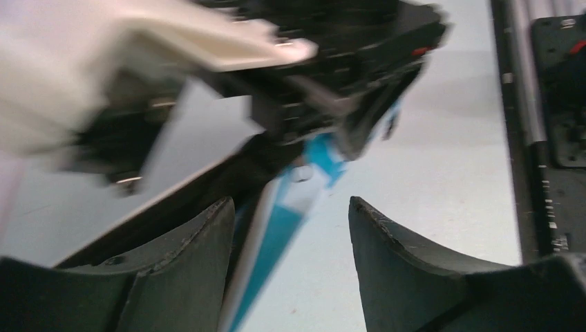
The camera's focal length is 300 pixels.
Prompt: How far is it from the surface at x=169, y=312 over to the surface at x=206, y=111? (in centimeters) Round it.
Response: roughly 40 cm

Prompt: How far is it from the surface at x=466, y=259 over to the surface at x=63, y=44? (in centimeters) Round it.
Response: roughly 10 cm

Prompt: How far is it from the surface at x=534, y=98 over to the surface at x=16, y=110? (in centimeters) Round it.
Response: roughly 47 cm

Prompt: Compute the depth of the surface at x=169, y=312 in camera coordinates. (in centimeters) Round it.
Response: roughly 7 cm

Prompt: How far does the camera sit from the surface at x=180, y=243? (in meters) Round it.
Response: roughly 0.09 m

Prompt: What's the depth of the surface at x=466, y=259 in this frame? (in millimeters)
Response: roughly 74 mm

